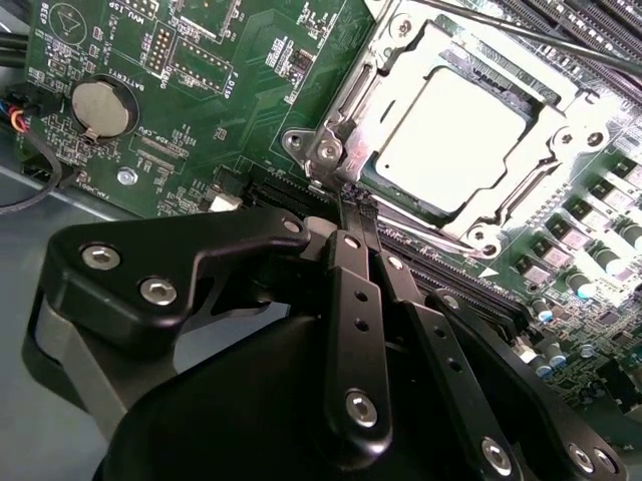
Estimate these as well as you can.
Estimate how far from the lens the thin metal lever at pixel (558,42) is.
around 12.4 centimeters
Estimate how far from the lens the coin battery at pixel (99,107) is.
around 14.0 centimeters
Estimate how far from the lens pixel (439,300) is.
around 11.8 centimeters
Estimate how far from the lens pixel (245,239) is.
around 9.6 centimeters
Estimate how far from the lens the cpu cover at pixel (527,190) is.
around 15.1 centimeters
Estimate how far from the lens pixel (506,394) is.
around 9.3 centimeters
